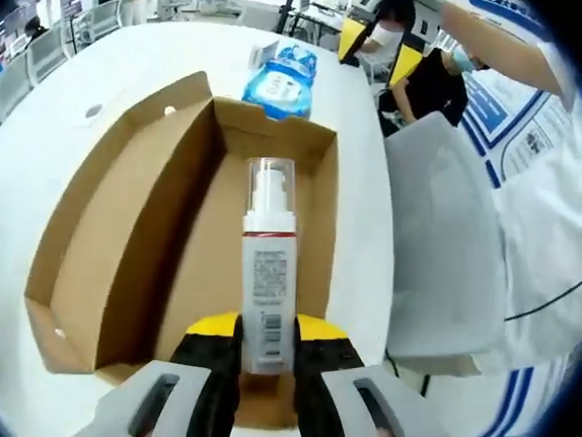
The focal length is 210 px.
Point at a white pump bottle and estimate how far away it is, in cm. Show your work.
Position in the image: (268, 275)
Opposite edges: (242, 267), (296, 267)
Size in the image = 296 - 242 = 54 px
Actual size: about 2.6 cm
Depth = focal length * actual size / size in the image = 210 * 2.6 / 54 = 10.1 cm
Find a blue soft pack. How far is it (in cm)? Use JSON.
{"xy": [283, 80], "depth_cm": 35.8}
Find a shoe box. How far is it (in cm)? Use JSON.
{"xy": [187, 224], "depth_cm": 23.6}
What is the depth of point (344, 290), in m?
0.245
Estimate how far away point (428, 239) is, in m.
0.257
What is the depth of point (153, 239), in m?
0.176
